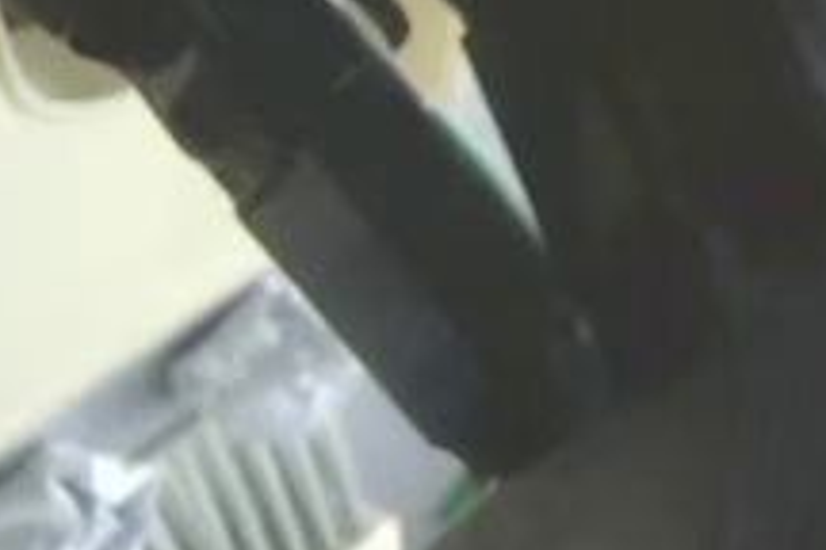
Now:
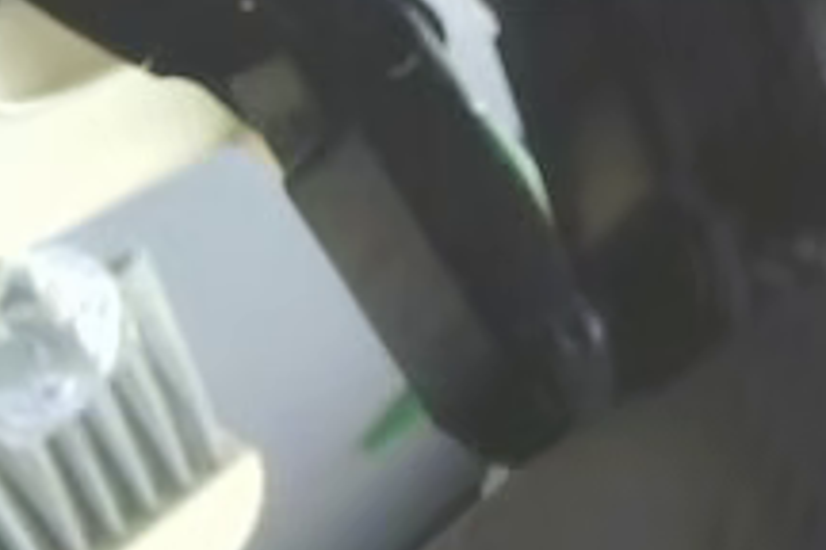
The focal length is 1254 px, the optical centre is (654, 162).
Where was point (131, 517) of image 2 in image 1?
out of view
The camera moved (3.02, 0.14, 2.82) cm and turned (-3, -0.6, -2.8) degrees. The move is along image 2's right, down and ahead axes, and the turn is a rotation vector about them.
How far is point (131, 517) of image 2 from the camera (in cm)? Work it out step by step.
Match in image 1: out of view, so can't triangulate
Depth by eye ~ 30.5 cm
